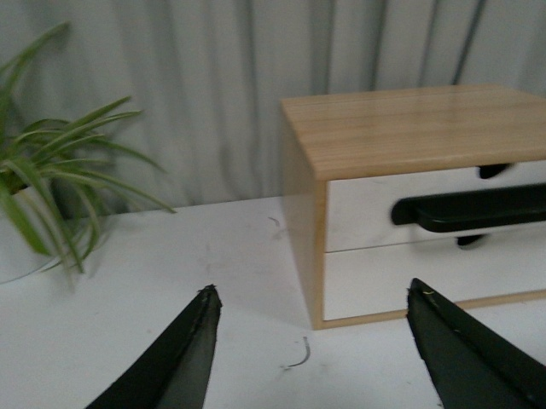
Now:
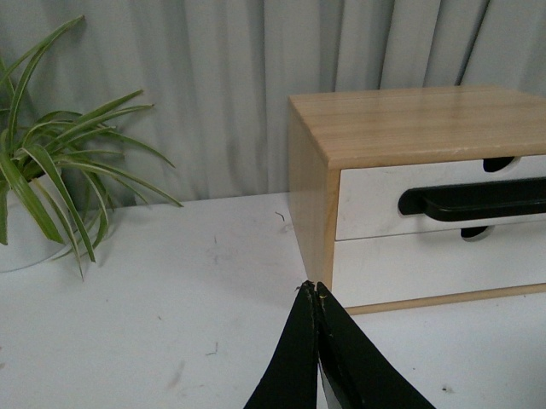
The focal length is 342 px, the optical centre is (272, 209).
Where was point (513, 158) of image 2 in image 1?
[508, 164]
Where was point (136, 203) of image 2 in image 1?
[128, 210]
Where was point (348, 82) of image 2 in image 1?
[341, 83]
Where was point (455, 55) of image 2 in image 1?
[451, 54]
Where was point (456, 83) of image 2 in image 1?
[453, 83]
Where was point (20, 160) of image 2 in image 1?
[6, 171]
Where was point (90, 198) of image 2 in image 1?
[81, 205]
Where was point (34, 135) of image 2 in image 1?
[21, 145]
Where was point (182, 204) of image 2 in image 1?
[175, 211]
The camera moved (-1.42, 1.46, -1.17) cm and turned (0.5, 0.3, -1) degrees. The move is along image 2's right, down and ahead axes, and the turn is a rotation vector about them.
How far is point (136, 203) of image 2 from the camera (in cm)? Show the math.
Match in image 1: (128, 210)
Lens distortion: small
Without the rotation = (128, 210) rotated by (-0.5, -0.3, 1) degrees = (126, 210)
Disparity in x = 126 - 136 = -10 px
Pixels from centre = 126 - 272 = -146 px
Depth = (focal length * move right - pixels from centre * move ahead) / disparity = (342 * (-1.42) - (-146) * (-1.17)) / (-10) = (-485.64 - 170.82) / (-10) = -656.46 / (-10) = 65.6 cm
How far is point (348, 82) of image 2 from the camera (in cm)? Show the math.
Match in image 1: (341, 83)
Lens distortion: small
Without the rotation = (341, 83) rotated by (-0.5, -0.3, 1) degrees = (341, 88)
Disparity in x = 341 - 348 = -7 px, too small to triangulate
Depth by eye: about 57.4 cm
